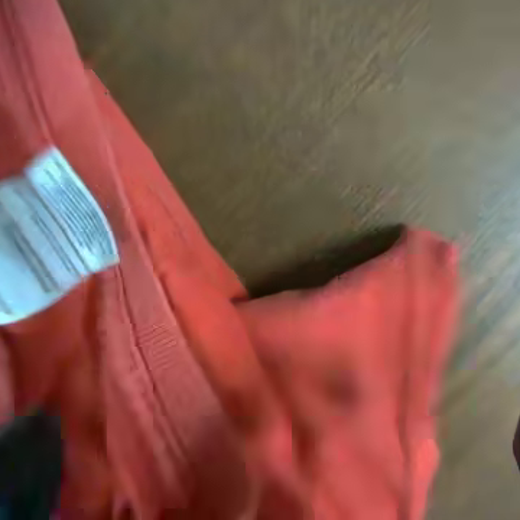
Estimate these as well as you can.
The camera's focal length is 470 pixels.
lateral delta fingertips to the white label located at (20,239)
left 7.6 centimeters
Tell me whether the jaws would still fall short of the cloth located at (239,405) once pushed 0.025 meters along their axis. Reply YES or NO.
YES
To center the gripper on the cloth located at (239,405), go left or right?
left
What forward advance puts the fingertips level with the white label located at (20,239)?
5.0 centimeters
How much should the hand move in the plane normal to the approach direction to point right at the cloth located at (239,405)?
left 1.7 centimeters; down 3.9 centimeters
